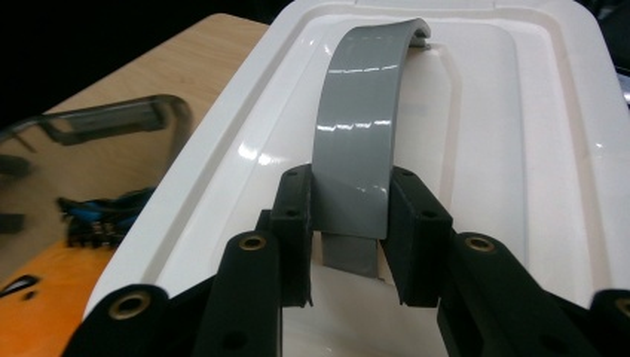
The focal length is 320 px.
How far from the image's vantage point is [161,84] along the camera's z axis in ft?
1.67

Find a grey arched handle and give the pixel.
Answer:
(357, 127)

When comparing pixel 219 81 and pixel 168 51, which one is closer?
pixel 219 81

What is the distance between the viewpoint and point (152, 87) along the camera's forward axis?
507mm

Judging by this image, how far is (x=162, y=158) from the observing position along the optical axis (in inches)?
15.72

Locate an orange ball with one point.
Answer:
(45, 305)

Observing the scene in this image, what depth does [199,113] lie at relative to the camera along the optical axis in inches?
17.63

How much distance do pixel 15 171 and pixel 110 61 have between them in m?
0.28

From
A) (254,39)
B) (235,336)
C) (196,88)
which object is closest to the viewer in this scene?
(235,336)

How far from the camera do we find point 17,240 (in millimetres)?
344

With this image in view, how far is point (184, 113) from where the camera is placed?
0.879 ft

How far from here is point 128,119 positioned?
0.891ft

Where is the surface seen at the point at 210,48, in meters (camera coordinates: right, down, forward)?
(-0.184, -0.229, 0.568)

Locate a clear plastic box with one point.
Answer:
(104,127)

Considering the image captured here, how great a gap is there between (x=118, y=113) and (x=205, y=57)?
319 millimetres

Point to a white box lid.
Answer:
(520, 134)

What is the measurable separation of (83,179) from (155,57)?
0.28 m

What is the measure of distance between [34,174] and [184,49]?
0.31 meters

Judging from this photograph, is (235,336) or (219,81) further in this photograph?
(219,81)

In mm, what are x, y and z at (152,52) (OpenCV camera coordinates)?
(-294, -227, 582)

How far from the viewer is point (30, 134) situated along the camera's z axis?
265 mm
